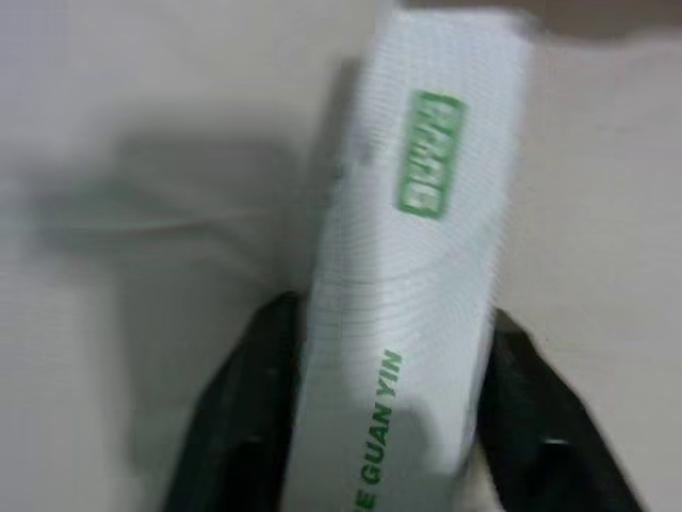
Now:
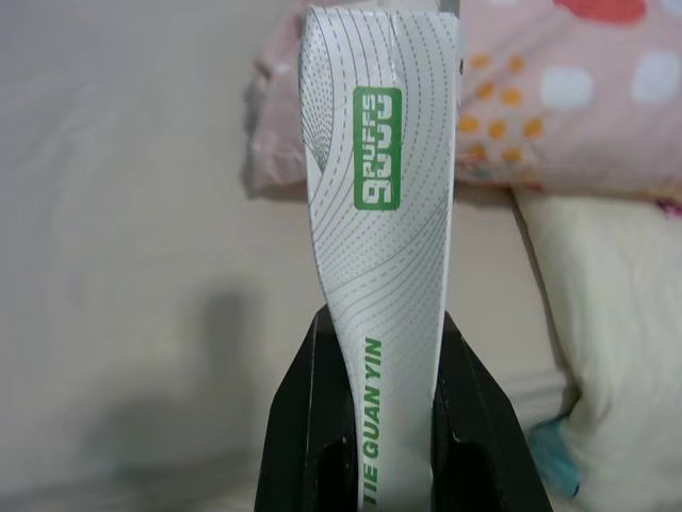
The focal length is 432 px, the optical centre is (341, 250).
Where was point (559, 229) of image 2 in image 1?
out of view
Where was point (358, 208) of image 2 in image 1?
moved
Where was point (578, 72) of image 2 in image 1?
out of view
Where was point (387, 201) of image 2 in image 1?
moved
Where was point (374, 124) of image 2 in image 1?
moved
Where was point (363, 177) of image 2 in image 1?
moved
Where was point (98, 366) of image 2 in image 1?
out of view
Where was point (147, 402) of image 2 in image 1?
out of view
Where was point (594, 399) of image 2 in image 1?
out of view
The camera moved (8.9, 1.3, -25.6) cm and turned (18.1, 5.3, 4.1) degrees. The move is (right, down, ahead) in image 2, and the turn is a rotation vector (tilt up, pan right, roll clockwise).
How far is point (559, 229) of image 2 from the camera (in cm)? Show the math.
Match in image 1: out of view, so can't triangulate
Estimated depth ≈ 38.8 cm
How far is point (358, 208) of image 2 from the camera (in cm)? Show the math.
Match in image 1: it moved, so can't triangulate
Estimated depth ≈ 6.7 cm
